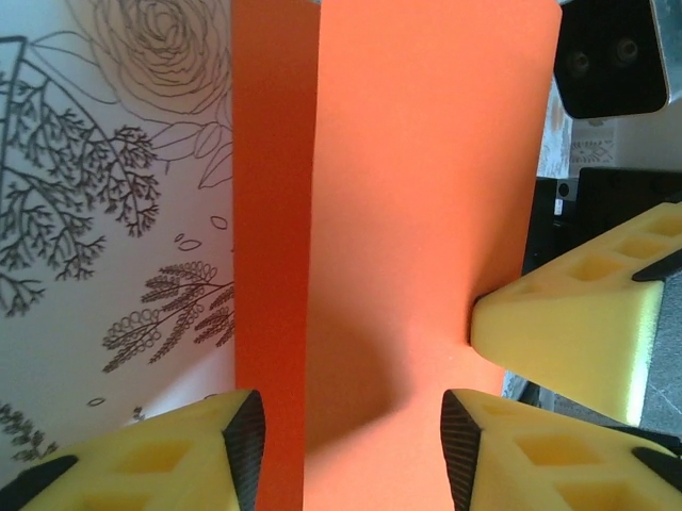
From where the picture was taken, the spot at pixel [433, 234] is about 0.111m away.
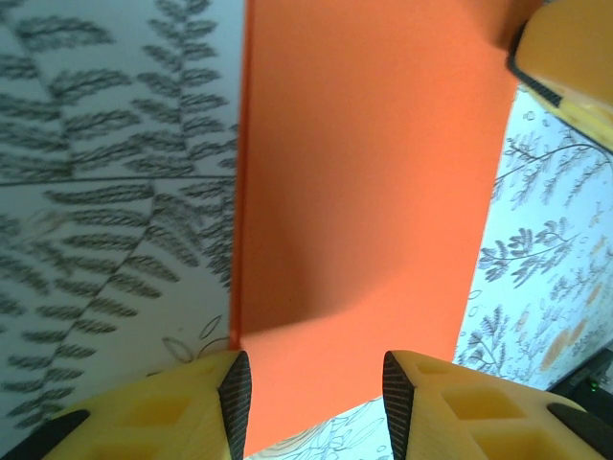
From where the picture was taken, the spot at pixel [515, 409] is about 0.063m away.
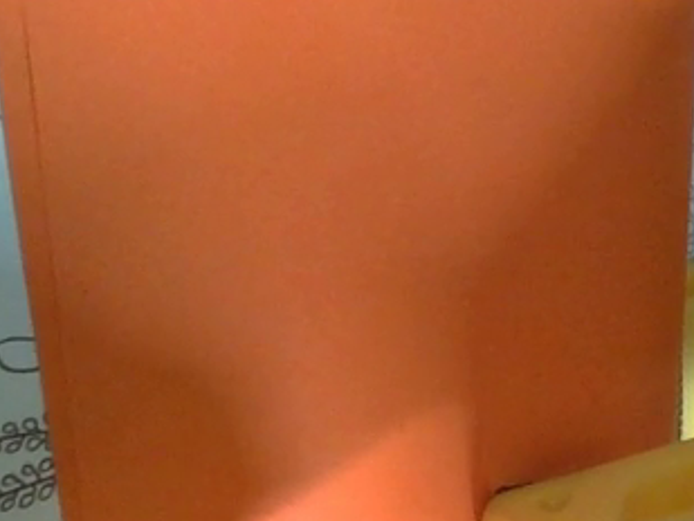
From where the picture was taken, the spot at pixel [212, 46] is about 0.089m away.
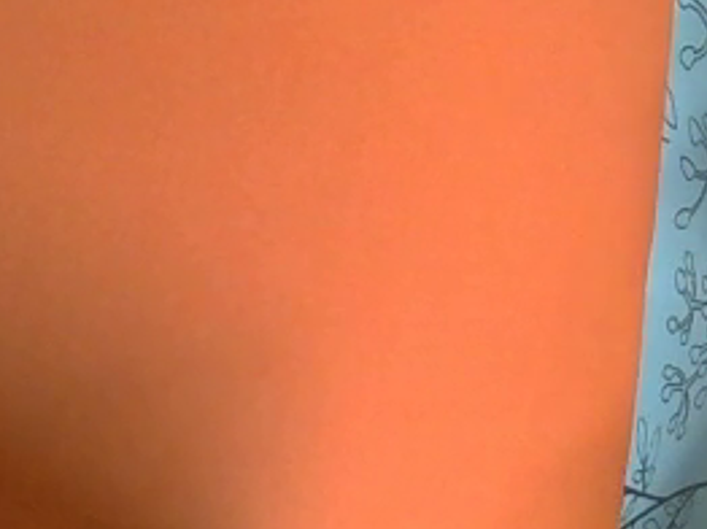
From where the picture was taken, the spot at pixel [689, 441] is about 0.175m away.
